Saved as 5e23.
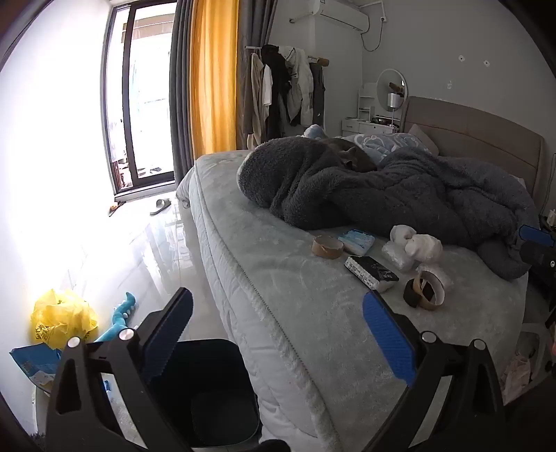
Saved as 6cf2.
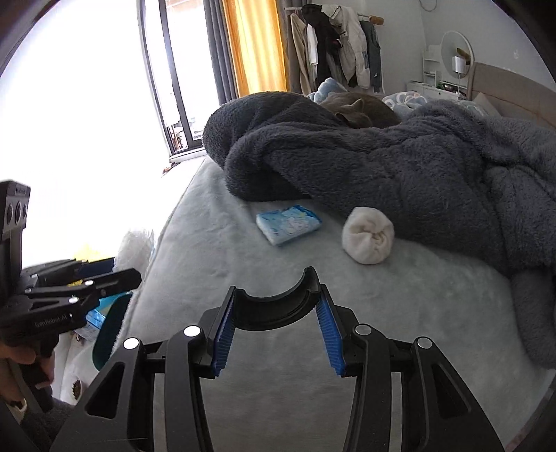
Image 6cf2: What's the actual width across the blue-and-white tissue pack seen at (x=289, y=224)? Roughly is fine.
74mm
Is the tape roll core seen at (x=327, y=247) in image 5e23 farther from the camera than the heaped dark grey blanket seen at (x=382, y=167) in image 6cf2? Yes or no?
yes
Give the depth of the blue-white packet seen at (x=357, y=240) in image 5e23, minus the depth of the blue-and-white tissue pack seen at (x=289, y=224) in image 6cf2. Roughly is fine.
101mm
